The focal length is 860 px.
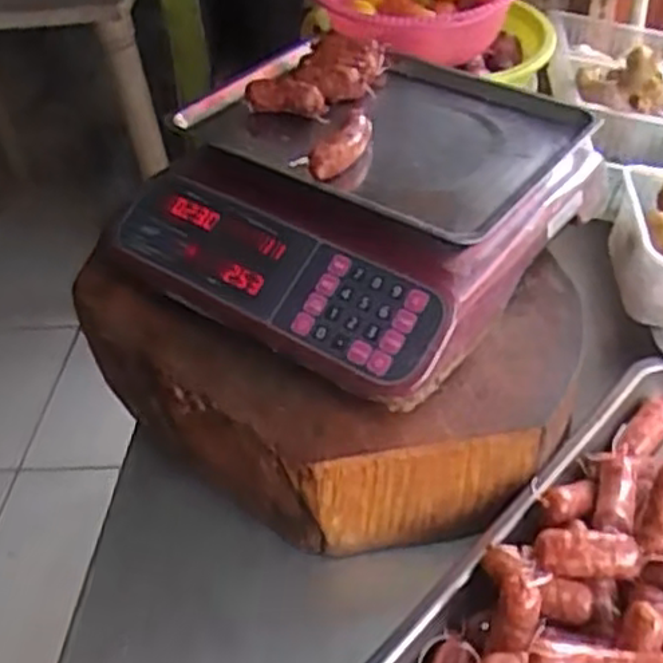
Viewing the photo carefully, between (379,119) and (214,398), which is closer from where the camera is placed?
(214,398)

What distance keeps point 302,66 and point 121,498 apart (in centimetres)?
41.5

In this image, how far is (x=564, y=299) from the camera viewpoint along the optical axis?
72.2 cm

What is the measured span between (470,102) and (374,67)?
0.10m

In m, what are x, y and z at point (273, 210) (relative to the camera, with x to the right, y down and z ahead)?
(-0.047, -0.099, 0.699)

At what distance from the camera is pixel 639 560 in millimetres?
575

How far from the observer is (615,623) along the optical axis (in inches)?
21.92

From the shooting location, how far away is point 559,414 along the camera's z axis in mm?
648

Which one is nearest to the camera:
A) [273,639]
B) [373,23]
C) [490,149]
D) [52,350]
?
[273,639]

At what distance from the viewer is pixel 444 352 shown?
2.024 feet

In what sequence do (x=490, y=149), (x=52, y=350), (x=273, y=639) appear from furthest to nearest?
(x=52, y=350)
(x=490, y=149)
(x=273, y=639)

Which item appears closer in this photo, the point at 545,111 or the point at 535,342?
the point at 535,342

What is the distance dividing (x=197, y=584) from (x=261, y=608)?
0.179 feet

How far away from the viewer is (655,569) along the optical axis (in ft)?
1.90

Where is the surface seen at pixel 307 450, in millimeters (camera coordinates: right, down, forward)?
(-17, 85, 625)

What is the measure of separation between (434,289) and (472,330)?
0.05 metres

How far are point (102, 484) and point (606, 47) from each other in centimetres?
113.1

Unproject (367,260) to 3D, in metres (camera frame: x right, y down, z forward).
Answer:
(0.028, -0.055, 0.657)

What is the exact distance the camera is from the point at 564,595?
1.866ft

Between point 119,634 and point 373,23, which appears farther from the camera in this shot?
point 373,23

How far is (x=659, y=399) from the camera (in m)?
0.71

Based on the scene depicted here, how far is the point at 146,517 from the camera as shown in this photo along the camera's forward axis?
2.309 feet

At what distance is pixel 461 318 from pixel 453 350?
0.086 ft
